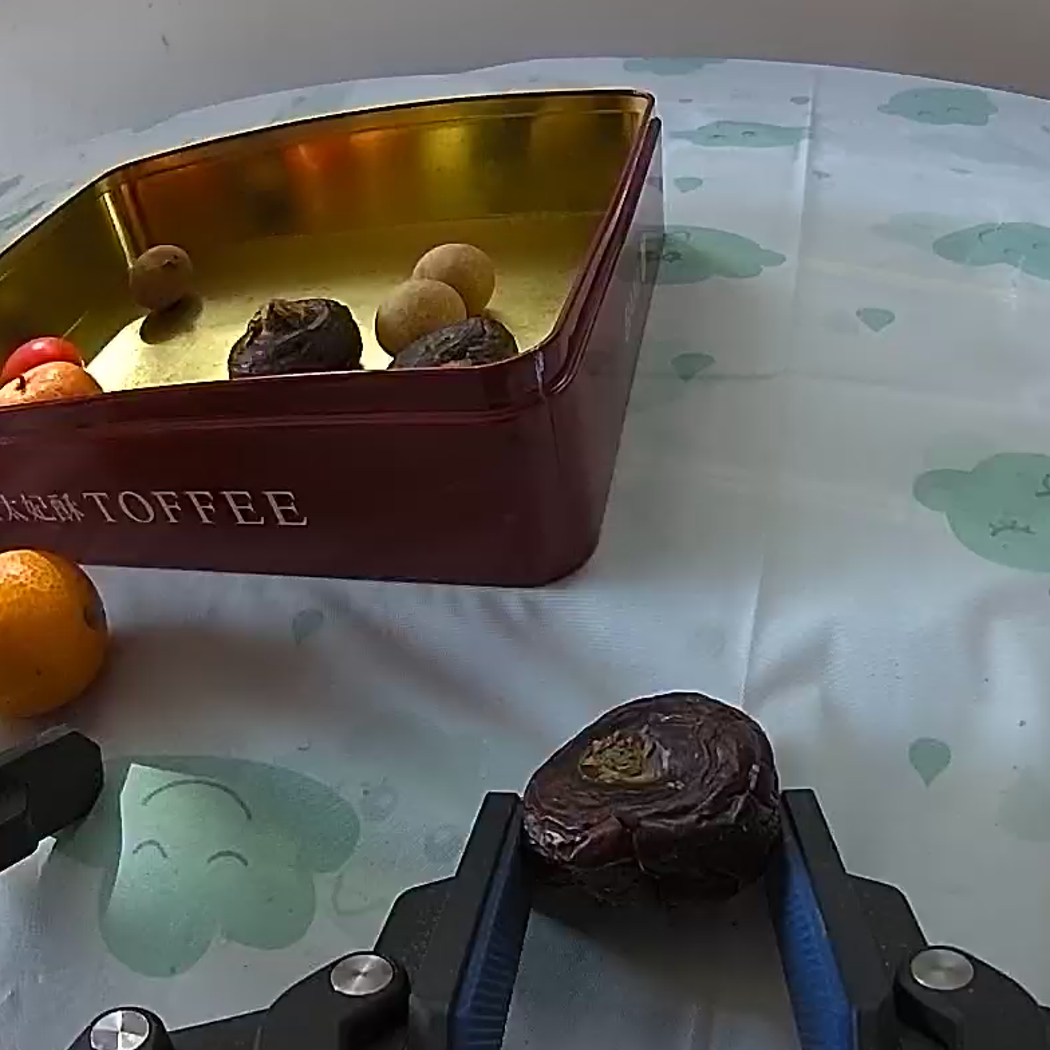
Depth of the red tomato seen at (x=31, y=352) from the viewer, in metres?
0.202 metres.
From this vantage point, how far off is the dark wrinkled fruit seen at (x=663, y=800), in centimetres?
10.7 centimetres.
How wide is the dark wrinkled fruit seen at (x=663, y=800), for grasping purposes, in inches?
1.4 inches.
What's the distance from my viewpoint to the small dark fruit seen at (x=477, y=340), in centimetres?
17.8 centimetres.
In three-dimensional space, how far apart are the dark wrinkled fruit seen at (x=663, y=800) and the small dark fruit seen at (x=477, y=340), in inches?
4.7 inches.
